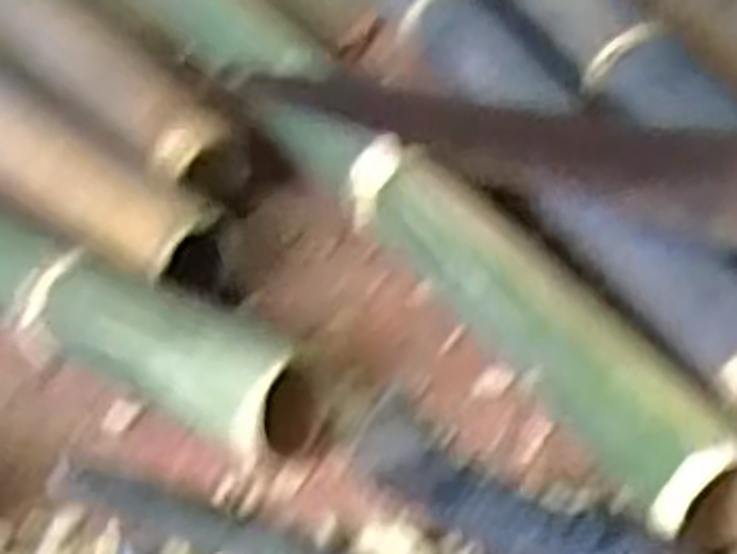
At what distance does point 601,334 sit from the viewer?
615 mm

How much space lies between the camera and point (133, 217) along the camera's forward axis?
744mm

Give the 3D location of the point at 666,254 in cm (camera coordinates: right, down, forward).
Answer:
(14.6, -1.1, 63.8)

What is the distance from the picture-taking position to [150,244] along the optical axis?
2.357 ft

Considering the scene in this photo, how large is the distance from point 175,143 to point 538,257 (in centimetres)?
24.6

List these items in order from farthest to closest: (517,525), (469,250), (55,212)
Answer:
(55,212)
(469,250)
(517,525)

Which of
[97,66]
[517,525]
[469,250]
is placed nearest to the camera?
[517,525]

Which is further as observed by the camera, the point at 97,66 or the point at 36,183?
the point at 97,66

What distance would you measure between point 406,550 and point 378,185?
0.741ft

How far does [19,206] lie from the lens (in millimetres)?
807

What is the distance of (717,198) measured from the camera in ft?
2.14

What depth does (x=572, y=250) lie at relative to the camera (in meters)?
0.69

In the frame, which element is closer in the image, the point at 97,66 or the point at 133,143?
the point at 133,143

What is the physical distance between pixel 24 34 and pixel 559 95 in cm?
42.2

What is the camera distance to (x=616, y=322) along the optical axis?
0.63 m

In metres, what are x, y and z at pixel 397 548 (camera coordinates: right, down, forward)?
(0.013, 0.124, 0.596)

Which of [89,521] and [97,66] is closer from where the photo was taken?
[89,521]

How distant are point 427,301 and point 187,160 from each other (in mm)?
168

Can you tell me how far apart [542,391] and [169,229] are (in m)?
0.23

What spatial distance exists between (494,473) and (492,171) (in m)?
0.17

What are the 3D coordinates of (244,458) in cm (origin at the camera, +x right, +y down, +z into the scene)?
(-5.9, 8.6, 62.7)

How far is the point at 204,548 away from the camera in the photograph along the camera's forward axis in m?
0.61

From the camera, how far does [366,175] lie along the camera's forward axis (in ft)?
2.42
